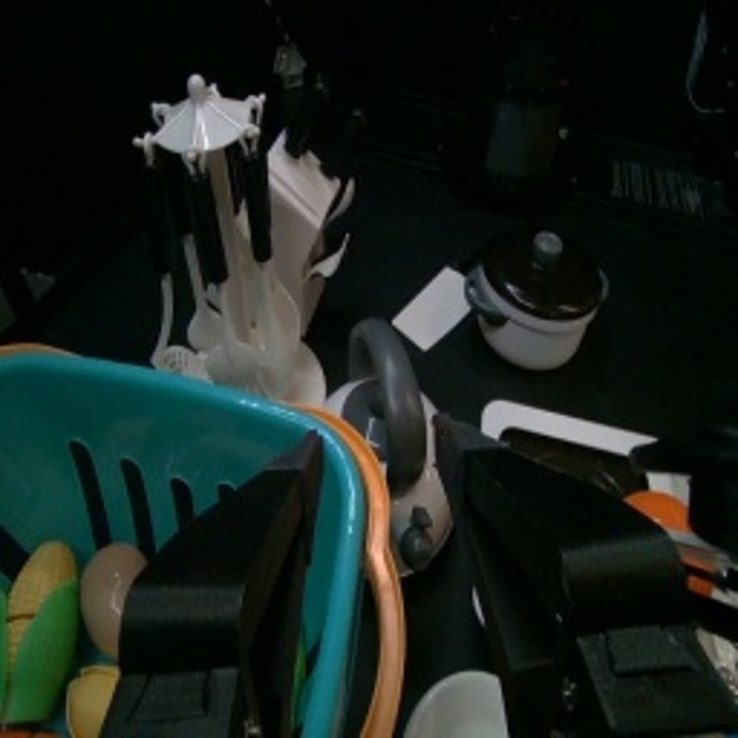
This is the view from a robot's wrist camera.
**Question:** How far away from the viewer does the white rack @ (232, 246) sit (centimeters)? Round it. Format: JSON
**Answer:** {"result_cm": 29}

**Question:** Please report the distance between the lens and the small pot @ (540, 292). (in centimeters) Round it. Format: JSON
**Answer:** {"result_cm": 37}

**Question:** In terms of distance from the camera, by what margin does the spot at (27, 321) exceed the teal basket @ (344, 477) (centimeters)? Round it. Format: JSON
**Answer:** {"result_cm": 21}

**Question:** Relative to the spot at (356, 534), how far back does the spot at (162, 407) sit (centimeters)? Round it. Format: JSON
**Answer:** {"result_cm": 4}

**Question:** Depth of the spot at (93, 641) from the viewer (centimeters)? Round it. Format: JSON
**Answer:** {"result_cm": 26}

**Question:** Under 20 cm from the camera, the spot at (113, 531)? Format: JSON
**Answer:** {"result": false}

